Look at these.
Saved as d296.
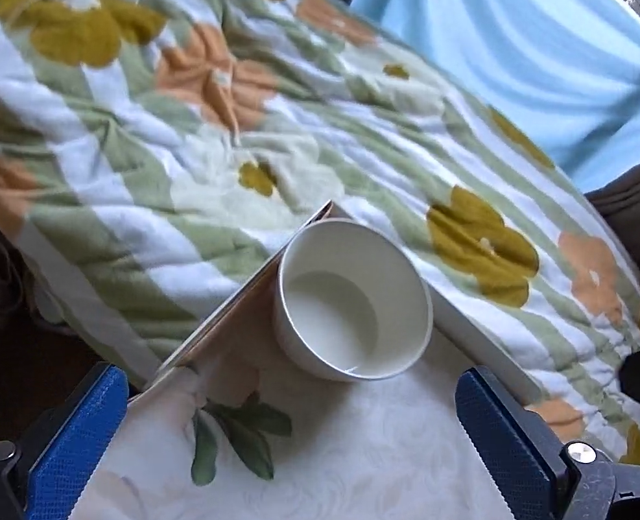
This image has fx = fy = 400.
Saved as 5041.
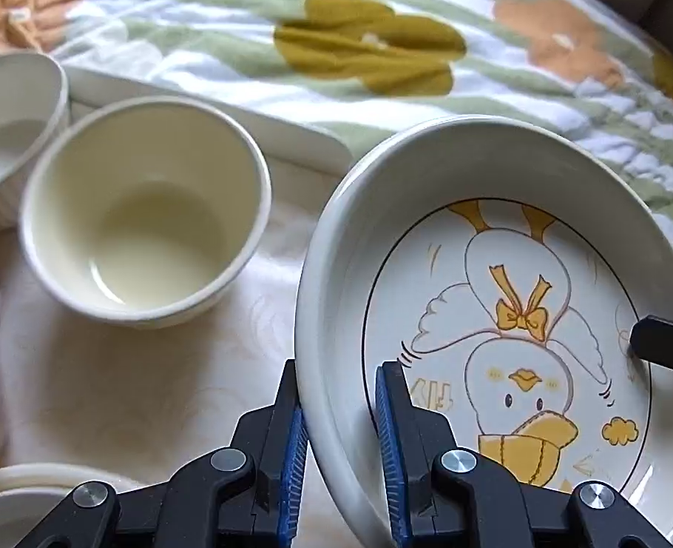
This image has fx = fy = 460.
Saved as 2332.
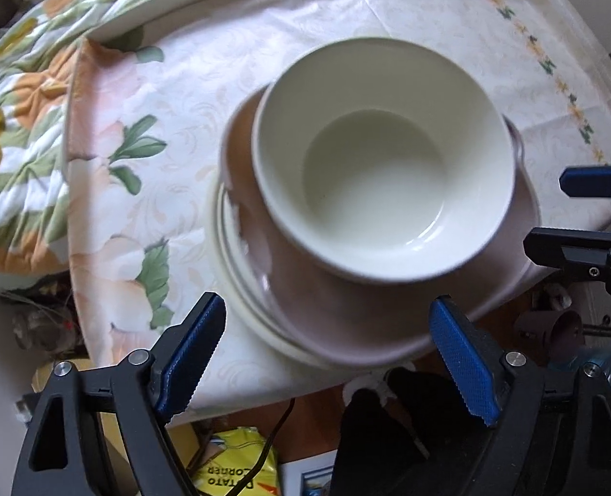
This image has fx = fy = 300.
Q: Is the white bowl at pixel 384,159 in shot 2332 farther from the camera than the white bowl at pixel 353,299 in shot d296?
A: no
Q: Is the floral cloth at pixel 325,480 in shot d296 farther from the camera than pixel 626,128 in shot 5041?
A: no
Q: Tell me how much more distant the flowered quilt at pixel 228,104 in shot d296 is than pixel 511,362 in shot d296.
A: 33.2cm
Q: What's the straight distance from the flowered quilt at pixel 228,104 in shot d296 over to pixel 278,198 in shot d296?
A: 20.5cm
